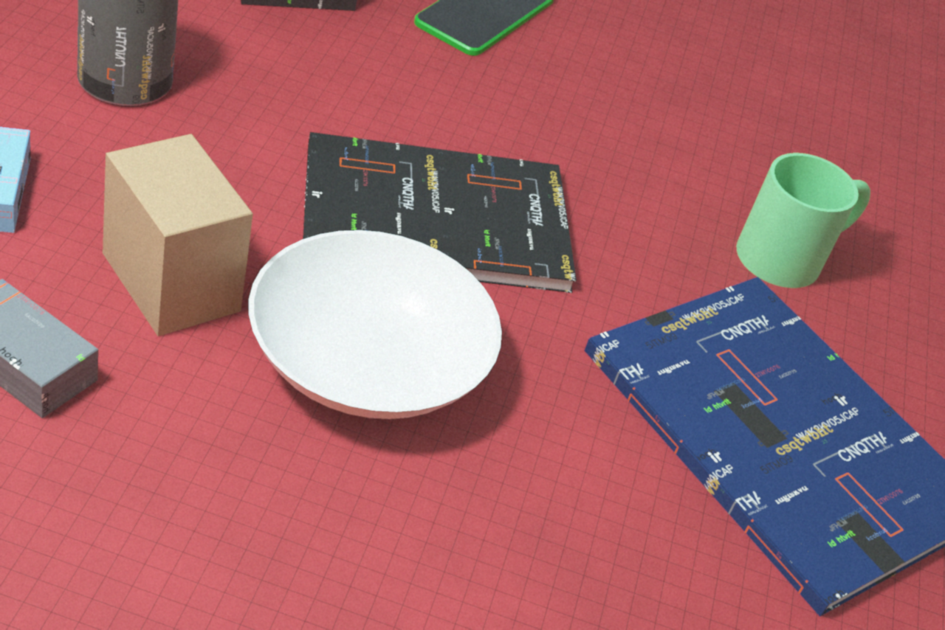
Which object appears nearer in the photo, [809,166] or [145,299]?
[145,299]

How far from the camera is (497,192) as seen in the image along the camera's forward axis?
3.609 ft

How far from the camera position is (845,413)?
1000 millimetres

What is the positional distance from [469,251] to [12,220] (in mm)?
323

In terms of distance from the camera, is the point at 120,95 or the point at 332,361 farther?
the point at 120,95

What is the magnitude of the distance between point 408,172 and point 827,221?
32.2 cm

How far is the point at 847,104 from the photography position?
1.324 m

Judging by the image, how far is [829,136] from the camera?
4.192 ft

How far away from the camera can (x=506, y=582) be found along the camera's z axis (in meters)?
0.852

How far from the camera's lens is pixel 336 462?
89.2 centimetres

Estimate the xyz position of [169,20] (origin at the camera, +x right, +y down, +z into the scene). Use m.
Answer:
(-0.230, -0.224, 1.068)

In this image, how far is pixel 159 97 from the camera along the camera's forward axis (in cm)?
111.0

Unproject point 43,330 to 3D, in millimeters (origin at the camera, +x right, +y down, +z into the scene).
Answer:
(-268, 9, 880)

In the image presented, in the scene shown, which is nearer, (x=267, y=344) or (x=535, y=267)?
(x=267, y=344)

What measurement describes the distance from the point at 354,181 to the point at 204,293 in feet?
0.613

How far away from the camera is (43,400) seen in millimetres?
858

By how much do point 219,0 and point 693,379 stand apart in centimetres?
55.2
